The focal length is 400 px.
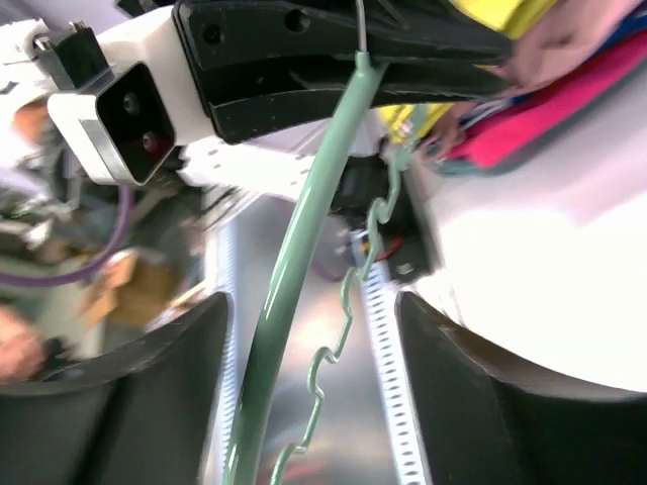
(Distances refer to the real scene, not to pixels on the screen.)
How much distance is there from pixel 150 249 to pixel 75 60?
137.35 inches

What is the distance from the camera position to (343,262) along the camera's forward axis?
658 mm

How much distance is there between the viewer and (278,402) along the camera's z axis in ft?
2.184

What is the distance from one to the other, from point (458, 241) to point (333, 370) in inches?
10.53

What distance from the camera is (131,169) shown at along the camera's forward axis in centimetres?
16.6

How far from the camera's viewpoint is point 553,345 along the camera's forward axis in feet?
1.329

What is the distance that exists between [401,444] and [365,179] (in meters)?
0.331

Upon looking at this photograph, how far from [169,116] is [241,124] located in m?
0.034

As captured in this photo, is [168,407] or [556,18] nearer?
[168,407]

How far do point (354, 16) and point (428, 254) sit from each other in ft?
1.396

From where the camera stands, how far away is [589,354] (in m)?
0.380

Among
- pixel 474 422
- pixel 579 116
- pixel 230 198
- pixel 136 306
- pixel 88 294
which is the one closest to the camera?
pixel 474 422

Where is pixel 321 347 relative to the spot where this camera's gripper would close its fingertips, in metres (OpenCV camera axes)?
(0.001, 0.141, 0.484)

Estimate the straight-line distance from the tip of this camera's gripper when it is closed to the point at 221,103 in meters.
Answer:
0.096

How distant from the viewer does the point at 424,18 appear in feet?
0.487

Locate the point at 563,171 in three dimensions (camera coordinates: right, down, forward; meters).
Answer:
(0.275, -0.086, 0.450)

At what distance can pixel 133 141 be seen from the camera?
0.539 ft

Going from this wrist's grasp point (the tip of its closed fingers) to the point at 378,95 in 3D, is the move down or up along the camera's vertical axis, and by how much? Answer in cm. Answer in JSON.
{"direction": "up", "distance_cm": 8.2}

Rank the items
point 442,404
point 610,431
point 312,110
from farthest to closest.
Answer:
point 312,110
point 442,404
point 610,431

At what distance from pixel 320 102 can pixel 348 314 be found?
45.2 cm

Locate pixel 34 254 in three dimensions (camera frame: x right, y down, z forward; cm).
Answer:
(-232.8, 6.6, 315.9)

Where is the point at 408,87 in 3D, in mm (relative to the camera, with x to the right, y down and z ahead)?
(34, -63, 157)

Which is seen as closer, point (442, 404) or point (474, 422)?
point (474, 422)

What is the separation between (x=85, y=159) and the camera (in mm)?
162

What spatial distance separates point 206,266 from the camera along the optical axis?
98.0cm

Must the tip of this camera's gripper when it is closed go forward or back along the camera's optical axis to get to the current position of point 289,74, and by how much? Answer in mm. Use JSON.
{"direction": "forward", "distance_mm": 26}

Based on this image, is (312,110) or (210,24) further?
(312,110)
